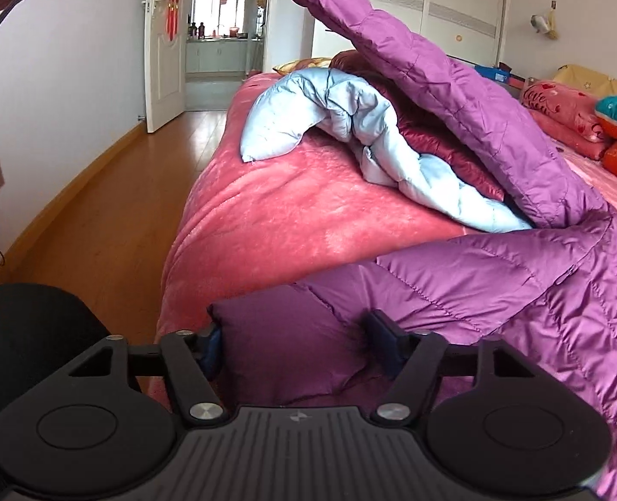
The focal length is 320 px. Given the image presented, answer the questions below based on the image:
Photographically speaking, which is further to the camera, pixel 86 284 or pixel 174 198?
pixel 174 198

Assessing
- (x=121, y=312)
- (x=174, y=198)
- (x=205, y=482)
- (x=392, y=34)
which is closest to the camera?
(x=205, y=482)

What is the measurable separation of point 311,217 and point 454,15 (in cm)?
249.2

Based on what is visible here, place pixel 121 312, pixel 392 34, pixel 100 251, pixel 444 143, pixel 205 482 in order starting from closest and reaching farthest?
1. pixel 205 482
2. pixel 392 34
3. pixel 444 143
4. pixel 121 312
5. pixel 100 251

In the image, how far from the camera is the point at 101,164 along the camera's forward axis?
4.458 ft

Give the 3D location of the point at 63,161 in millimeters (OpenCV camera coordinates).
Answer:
(-1069, -386, 1038)

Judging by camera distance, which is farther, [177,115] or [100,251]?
[177,115]

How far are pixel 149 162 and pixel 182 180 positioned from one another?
34.4cm

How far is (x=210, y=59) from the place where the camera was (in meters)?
3.52

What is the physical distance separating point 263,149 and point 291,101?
5.8 centimetres

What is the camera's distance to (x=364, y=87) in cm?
27.2

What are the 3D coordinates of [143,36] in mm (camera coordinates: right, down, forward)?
(-1027, -1321, 1443)

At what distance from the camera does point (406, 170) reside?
0.28 m

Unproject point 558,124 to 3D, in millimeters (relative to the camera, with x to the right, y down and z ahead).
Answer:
(1195, -603, 1085)

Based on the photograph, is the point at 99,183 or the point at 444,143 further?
the point at 99,183

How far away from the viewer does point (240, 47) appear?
3.49 metres

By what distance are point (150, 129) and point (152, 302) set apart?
4.942 ft

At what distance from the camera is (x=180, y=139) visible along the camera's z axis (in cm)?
176.9

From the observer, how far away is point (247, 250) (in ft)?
0.73

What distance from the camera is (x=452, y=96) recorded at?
0.25 metres

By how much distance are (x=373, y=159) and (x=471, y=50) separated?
2454mm

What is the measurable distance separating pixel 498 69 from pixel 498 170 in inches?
87.46

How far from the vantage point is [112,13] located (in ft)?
3.40
